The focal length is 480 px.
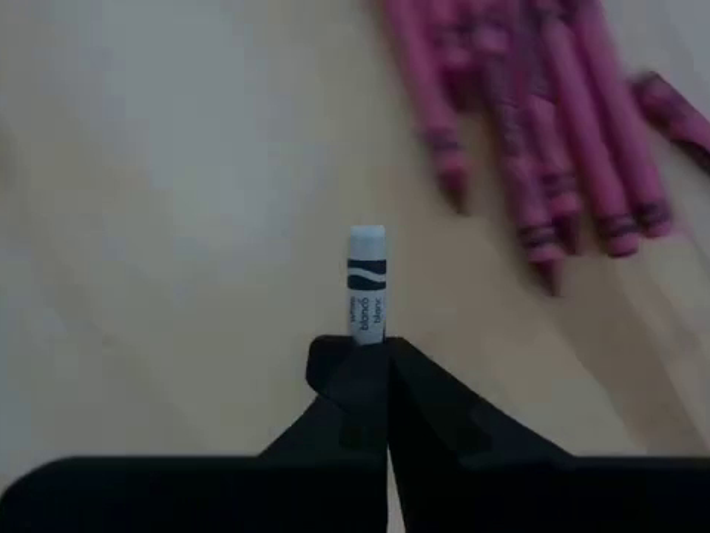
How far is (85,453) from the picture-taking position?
0.500 ft

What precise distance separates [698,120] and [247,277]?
134 mm

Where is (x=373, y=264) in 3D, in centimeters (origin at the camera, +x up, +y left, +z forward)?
(0.0, -0.4, 10.1)

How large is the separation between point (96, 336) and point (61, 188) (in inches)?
1.81

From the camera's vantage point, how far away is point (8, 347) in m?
0.148

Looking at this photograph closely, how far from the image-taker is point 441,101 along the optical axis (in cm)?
13.4

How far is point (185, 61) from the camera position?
0.138 metres

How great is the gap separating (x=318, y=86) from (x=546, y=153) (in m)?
0.066

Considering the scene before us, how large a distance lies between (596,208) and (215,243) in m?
0.110

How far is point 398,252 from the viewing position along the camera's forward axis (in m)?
0.144

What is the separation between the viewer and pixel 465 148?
14.0 centimetres

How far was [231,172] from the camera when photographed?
141 millimetres

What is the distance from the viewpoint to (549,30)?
128 millimetres

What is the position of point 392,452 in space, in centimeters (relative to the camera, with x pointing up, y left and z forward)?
(-3.3, -0.7, 8.7)
